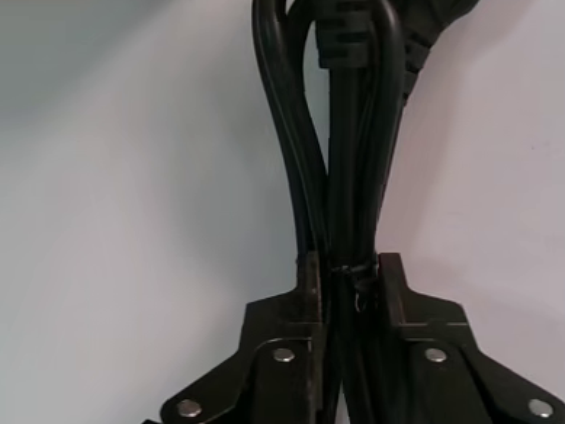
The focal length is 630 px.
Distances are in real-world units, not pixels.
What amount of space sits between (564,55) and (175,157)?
4.54 inches

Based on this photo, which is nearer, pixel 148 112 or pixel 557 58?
pixel 557 58

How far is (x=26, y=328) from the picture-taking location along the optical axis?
0.800 feet

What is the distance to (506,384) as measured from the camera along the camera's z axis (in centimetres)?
10.8

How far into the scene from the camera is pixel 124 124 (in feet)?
0.686

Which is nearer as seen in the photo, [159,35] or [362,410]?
[362,410]

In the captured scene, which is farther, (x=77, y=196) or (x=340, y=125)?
(x=77, y=196)

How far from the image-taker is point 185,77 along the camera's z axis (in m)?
0.197

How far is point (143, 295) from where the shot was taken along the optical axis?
217mm

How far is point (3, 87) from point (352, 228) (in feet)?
0.480

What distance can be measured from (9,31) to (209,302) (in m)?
0.116

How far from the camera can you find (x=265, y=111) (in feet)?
0.615

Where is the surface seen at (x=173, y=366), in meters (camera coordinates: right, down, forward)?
(-0.037, 0.053, 0.216)

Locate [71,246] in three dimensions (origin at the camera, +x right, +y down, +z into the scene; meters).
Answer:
(-0.074, 0.012, 0.227)

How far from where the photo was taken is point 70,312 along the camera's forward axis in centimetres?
23.3

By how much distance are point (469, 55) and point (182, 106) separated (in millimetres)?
87

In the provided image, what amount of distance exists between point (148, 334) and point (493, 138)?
0.130 metres

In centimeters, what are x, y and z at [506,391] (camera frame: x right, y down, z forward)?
(3.9, 3.1, 10.6)

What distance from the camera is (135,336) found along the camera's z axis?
0.221m

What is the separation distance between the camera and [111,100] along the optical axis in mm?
210

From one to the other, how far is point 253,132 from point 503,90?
0.235 ft
